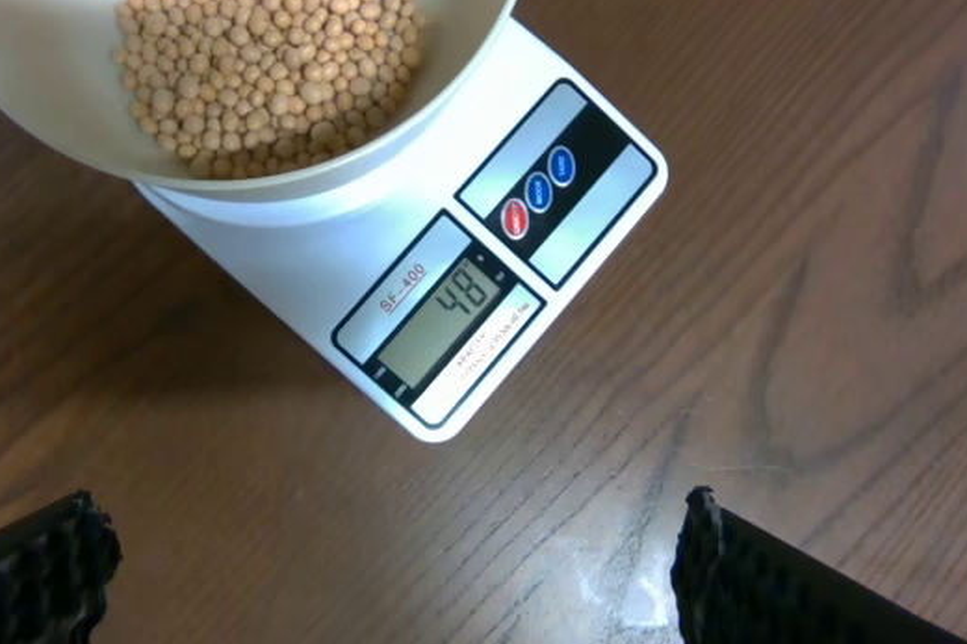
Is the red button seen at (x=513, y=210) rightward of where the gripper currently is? yes
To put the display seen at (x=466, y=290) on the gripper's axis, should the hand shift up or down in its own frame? down
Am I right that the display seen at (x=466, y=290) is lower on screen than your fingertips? no
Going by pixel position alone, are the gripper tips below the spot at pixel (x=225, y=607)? no
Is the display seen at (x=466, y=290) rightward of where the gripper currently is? yes
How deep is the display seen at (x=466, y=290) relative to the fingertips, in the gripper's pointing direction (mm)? 149mm
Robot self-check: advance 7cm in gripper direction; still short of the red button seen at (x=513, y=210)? yes
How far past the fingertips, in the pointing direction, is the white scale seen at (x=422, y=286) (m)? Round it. 0.15m
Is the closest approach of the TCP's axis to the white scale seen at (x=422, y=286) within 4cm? yes
